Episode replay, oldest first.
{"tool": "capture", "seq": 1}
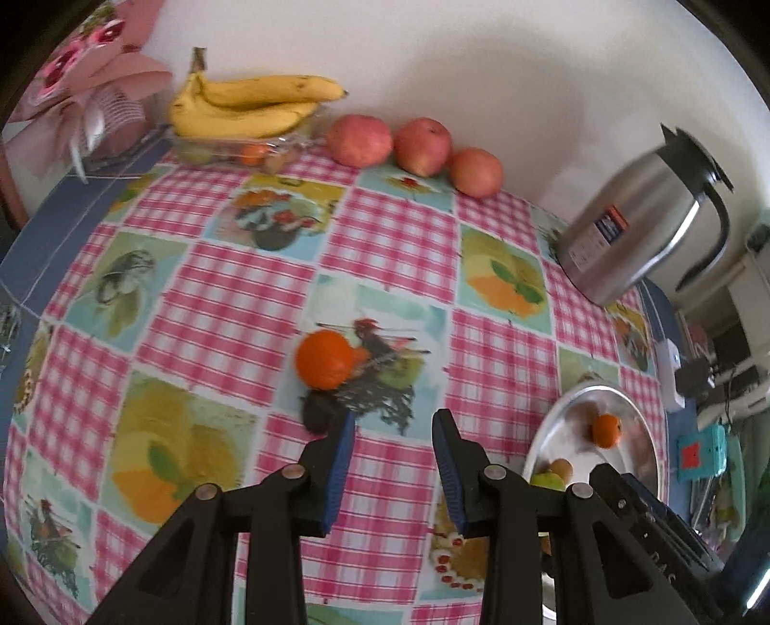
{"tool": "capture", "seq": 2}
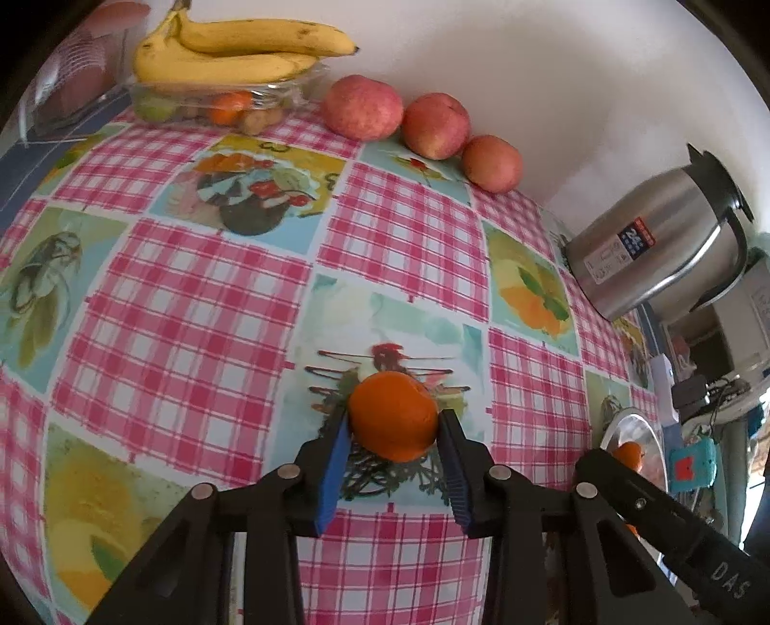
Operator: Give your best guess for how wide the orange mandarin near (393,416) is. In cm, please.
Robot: 3.9cm
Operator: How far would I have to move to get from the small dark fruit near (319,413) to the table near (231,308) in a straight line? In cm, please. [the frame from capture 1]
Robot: 11.0cm
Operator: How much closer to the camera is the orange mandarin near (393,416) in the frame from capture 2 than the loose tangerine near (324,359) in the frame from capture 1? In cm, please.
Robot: 6.7cm
